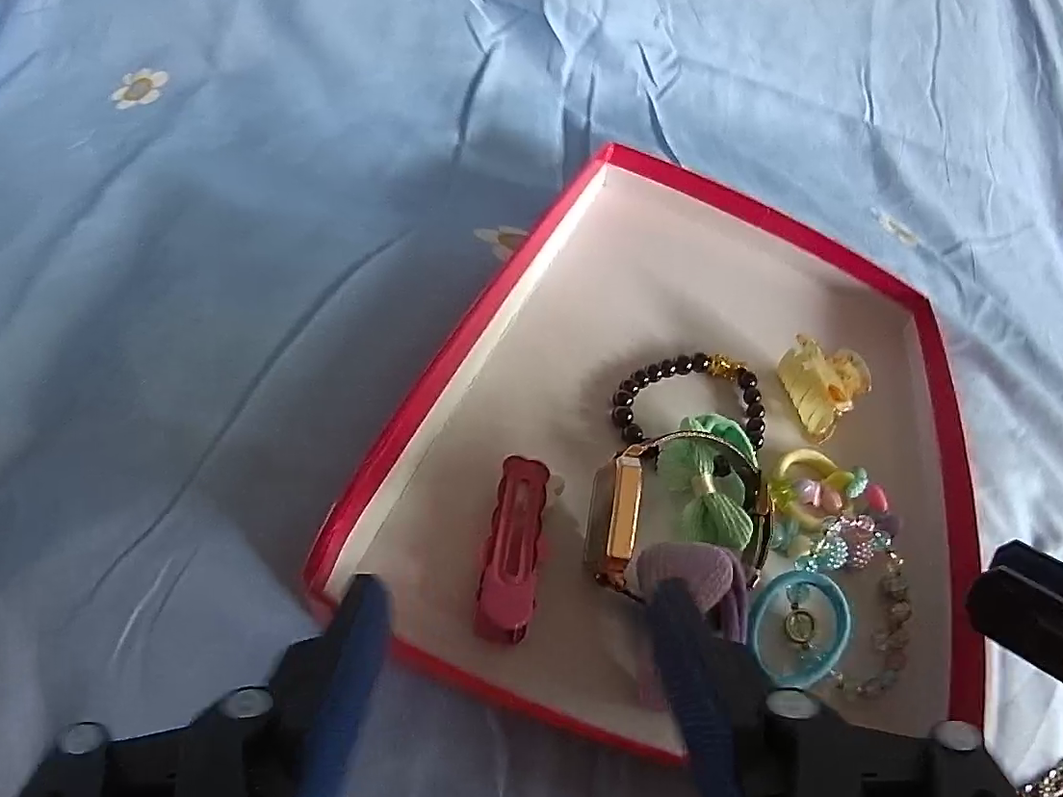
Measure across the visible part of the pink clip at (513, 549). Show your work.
True size ≈ 1.6 cm
Opposite edges: (485, 545), (543, 555)
Apparent size = √((543 - 485)² + (555 - 545)²) = 59 px
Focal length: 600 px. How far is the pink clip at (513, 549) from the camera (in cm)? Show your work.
Depth = focal length · true size / apparent size = 600 · 1.6 / 59 = 16.3 cm
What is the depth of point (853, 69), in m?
0.375
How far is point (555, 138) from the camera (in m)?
0.353
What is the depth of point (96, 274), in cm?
22.3
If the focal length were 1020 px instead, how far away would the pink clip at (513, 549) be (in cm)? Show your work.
Depth = focal length · true size / apparent size = 1020 · 1.6 / 59 = 27.7 cm
